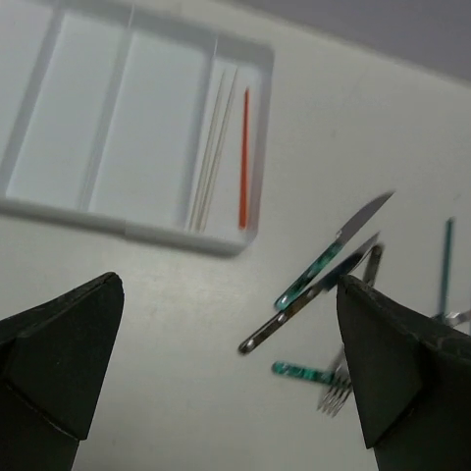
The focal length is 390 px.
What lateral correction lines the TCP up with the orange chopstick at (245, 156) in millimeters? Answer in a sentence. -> Centering the tool tip on the orange chopstick at (245, 156) calls for a sideways translation of 8 mm right.
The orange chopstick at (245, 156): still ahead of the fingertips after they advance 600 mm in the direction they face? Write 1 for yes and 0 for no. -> 0
